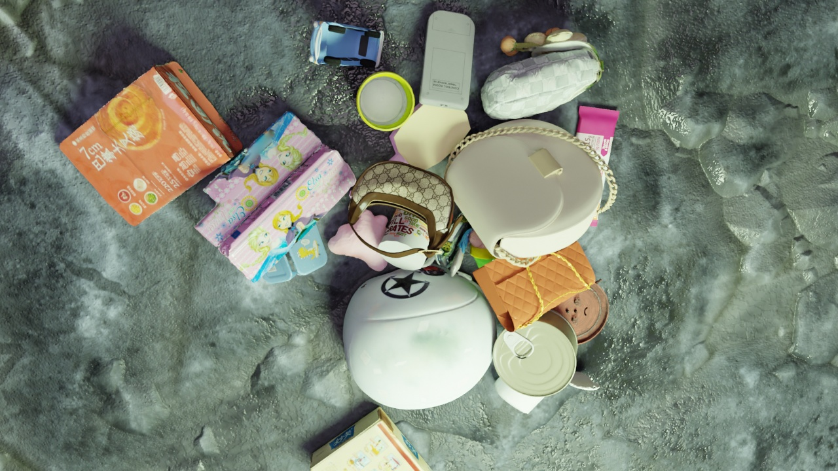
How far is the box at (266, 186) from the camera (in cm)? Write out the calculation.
Edge pixels: (214, 246), (321, 142)
Physical span ≈ 22.2 cm
Span in the image = √((321 - 214)² + (246 - 142)²) = 149 px
Focal length ≈ 600 px
Depth = focal length × physical span / span in the image = 600 × 22.2 / 149 = 89.4 cm
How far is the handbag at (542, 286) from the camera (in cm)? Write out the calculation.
Edge pixels: (490, 304), (584, 252)
Physical span ≈ 16.6 cm
Span in the image = √((584 - 490)² + (304 - 252)²) = 107 px
Depth = focal length × physical span / span in the image = 600 × 16.6 / 107 = 93.1 cm
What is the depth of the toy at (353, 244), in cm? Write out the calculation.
Edge pixels: (371, 211), (371, 268)
Physical span ≈ 9.3 cm
Span in the image = 268 - 211 = 57 px
Depth = focal length × physical span / span in the image = 600 × 9.3 / 57 = 97.9 cm
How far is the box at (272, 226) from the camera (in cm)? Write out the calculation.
Edge pixels: (326, 163), (236, 267)
Physical span ≈ 21.7 cm
Span in the image = √((326 - 236)² + (267 - 163)²) = 138 px
Depth = focal length × physical span / span in the image = 600 × 21.7 / 138 = 94.3 cm
